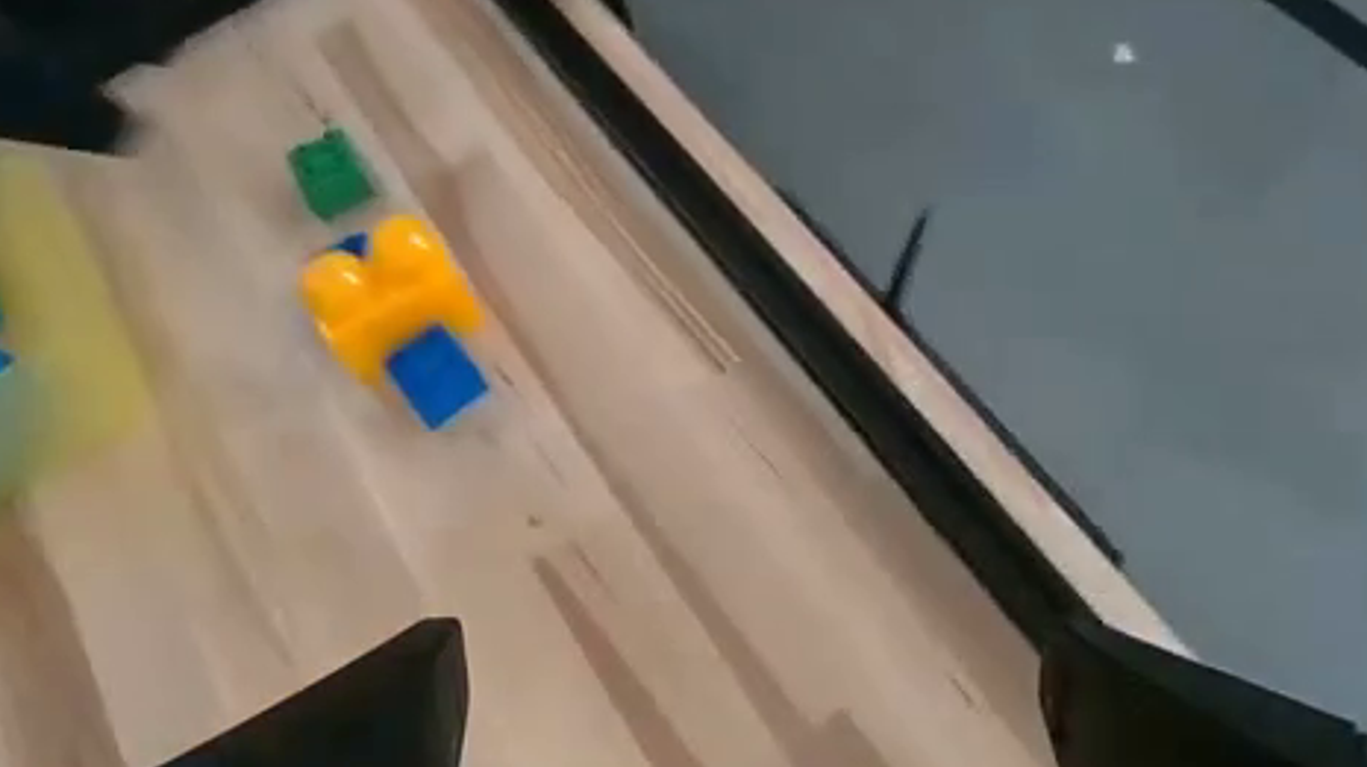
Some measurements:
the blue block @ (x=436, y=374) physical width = 0.031 m
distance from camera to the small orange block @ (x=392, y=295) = 0.403 m
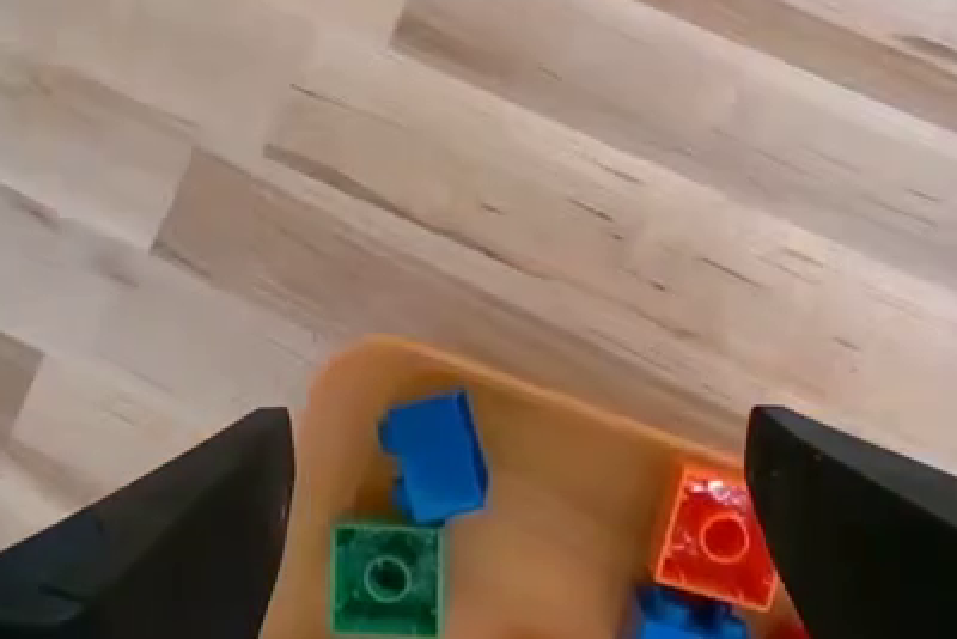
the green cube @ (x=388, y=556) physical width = 0.033 m
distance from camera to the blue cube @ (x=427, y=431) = 0.211 m
